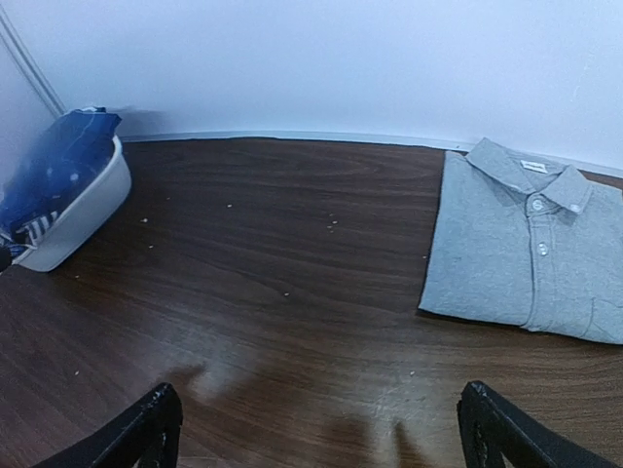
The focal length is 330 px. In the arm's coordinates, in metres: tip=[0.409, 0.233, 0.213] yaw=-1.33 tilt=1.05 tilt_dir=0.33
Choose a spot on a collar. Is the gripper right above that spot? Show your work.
Collar: at (569, 190)
Where the gripper would land: (360, 429)
Gap right in the picture ≈ 0.267 m
Gap up in the picture ≈ 0.201 m
Picture right, in the arm's axes = (cos(yaw), sin(yaw)) = (cos(-1.33), sin(-1.33)) = (0.238, -0.971)
Picture up, in the arm's axes = (-sin(yaw), cos(yaw)) = (0.971, 0.238)
Move = gap right · picture right + gap up · picture up = 0.267 · (0.238, -0.971) + 0.201 · (0.971, 0.238) = (0.259, -0.211) m
New position = tip + move = (0.409, 0.233) + (0.259, -0.211) = (0.668, 0.022) m
Length of the move = √(0.259² + (-0.211)²) = 0.334 m
Lined up (within 0.02 m)? 0.334 ≥ 0.02, so no
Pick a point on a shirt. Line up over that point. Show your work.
Shirt: at (527, 253)
Where the gripper would land: (360, 429)
Gap right in the picture ≈ 0.177 m
Gap up in the picture ≈ 0.133 m
Picture right, in the arm's axes = (cos(yaw), sin(yaw)) = (cos(-1.33), sin(-1.33)) = (0.238, -0.971)
Picture up, in the arm's axes = (-sin(yaw), cos(yaw)) = (0.971, 0.238)
Move = gap right · picture right + gap up · picture up = 0.177 · (0.238, -0.971) + 0.133 · (0.971, 0.238) = (0.171, -0.140) m
New position = tip + move = (0.409, 0.233) + (0.171, -0.140) = (0.580, 0.093) m
Length of the move = √(0.171² + (-0.140)²) = 0.221 m
Lined up to begin with (within 0.02 m)? 0.221 ≥ 0.02, so no
